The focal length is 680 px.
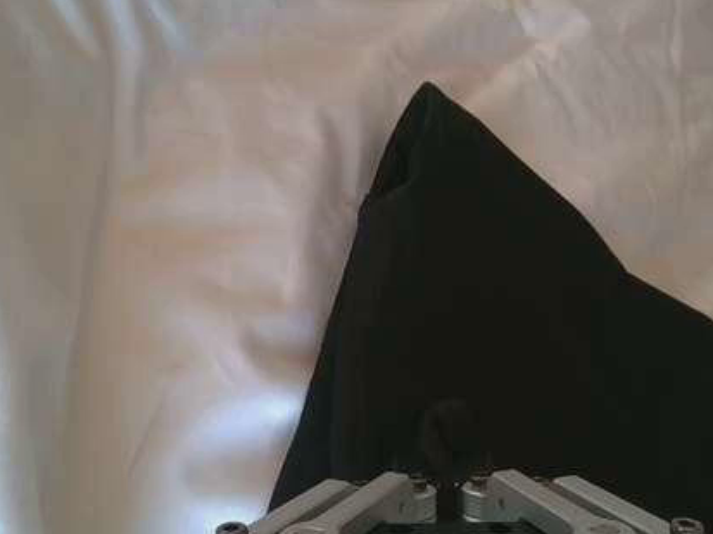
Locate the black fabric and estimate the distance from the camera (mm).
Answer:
(570,370), 312 mm

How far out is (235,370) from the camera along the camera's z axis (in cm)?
23.5

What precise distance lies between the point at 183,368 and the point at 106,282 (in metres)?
0.041

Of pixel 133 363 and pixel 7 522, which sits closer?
pixel 7 522

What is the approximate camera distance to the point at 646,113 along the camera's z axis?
47.7 cm

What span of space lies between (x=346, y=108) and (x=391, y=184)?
0.049 meters

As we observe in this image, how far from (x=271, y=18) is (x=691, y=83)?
15.68 inches

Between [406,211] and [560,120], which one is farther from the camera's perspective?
[560,120]

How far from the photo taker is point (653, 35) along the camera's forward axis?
577 millimetres

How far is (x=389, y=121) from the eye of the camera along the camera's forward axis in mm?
342

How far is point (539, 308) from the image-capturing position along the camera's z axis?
318 millimetres

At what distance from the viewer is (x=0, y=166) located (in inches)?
8.38

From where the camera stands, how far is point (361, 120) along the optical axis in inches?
13.20

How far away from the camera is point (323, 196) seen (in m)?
0.297

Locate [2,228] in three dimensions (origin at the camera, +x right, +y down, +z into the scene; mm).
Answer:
(-101, -11, 201)

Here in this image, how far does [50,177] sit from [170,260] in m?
0.047

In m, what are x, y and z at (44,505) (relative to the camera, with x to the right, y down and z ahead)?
(-0.080, 0.061, 0.176)

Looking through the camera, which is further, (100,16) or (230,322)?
(100,16)
